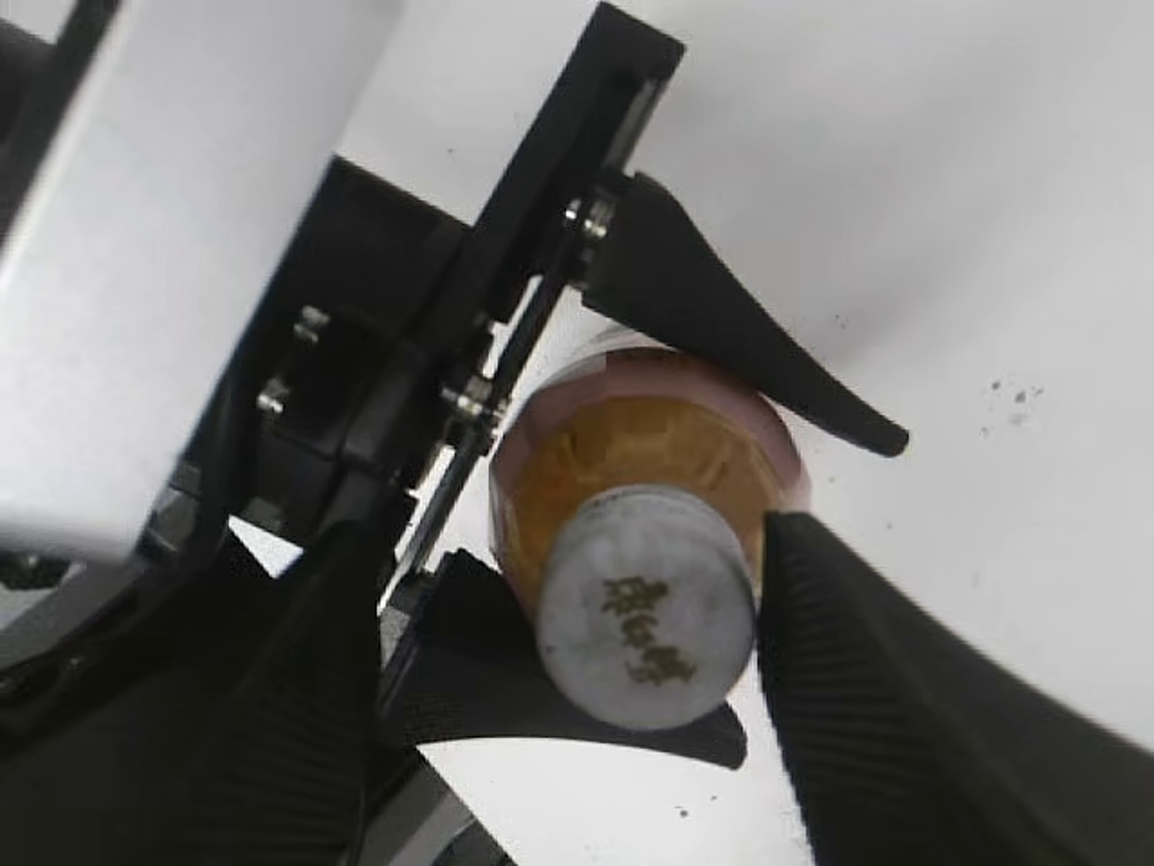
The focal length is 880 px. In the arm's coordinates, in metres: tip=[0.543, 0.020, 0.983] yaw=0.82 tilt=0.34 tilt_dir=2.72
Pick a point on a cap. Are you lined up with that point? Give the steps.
Cap: pixel (644, 608)
Spot straight below the gripper: (572, 585)
Error right in the picture ≈ 0.009 m
Error up in the picture ≈ 0.000 m
Picture right, in the arm's axes = (cos(yaw), sin(yaw)) = (cos(0.82), sin(0.82)) = (0.682, 0.731)
Picture up, in the arm's axes = (-sin(yaw), cos(yaw)) = (-0.731, 0.682)
Move = error right × picture right + error up × picture up = 0.009 × (0.682, 0.731) + 0.000 × (-0.731, 0.682) = (0.006, 0.007) m
Goal = tip + move = (0.543, 0.020) + (0.006, 0.007) = (0.549, 0.027) m
Length of the move = √(0.006² + 0.007²) = 0.009 m
Lined up (within 0.02 m)? 0.009 < 0.02, so yes
